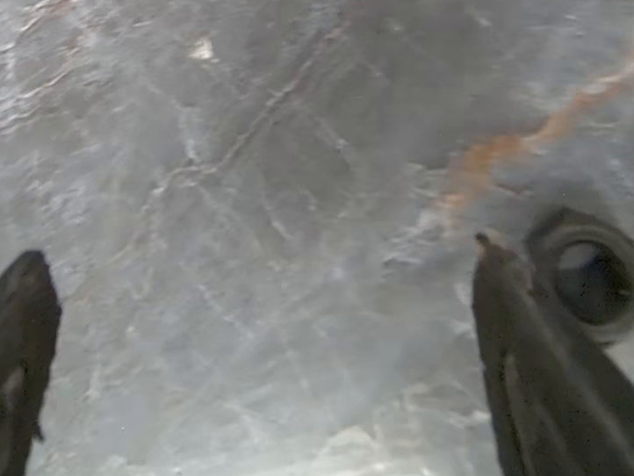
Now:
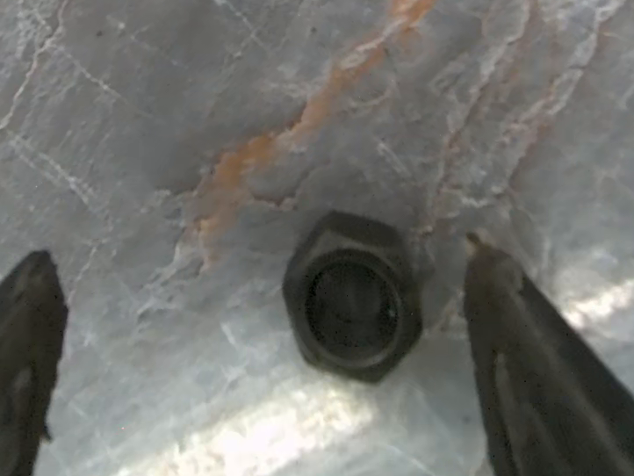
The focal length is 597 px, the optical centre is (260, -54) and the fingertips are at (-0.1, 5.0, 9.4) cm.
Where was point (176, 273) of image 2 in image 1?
[420, 234]
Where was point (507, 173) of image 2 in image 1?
out of view
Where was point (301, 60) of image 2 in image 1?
[549, 80]
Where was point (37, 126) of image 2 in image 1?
[317, 94]
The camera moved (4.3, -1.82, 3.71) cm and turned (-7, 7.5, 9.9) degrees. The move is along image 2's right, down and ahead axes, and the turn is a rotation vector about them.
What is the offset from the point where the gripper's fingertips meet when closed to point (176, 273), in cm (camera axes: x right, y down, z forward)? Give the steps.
Match in image 1: (420, 234)
Lens distortion: small
With the camera's turn undone = (420, 234) rotated by (7, -7.5, -9.9) degrees = (371, 120)
Parallax in x = 371 - 176 = 195 px
Pixels from centre = 371 - 260 = 111 px
Depth = (focal length * move right - pixels from centre * move ahead) / parallax = (597 * 4.3 - 111 * 3.71) / 195 = (2567.1 - 411.81) / 195 = 2155.29 / 195 = 11.1 cm
Right of the camera ~ -1.6 cm
Down from the camera ~ 5.7 cm
Offset = (right, down, depth) - fingertips = (-1.6, 5.7, 11.1) - (-0.1, 5.0, 9.4) = (-1.5, 0.7, 1.7) cm
Between the fingers? maybe
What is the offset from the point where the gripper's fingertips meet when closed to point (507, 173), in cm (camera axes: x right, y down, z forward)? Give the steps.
Match in image 1: out of view, so can't triangulate
Depth by eye ~ 10.3 cm
Right of the camera ~ 4.3 cm
Down from the camera ~ 3.7 cm
Offset = (right, down, depth) - fingertips = (4.3, 3.7, 10.3) - (-0.1, 5.0, 9.4) = (4.4, -1.3, 0.9) cm
Between the fingers? maybe
